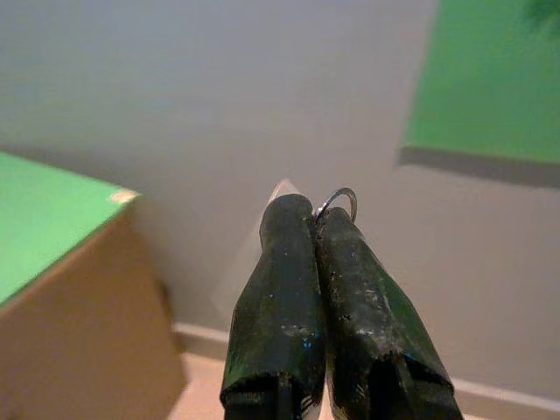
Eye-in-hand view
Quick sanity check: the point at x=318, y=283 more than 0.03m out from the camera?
Yes
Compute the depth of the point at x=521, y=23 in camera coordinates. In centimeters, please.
33.5cm, roughly.
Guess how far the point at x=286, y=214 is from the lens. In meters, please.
Maybe 0.085m.
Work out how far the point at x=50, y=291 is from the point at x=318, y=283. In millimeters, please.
roughly 370mm
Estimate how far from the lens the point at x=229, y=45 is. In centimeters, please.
41.1cm from the camera.
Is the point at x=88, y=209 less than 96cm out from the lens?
Yes
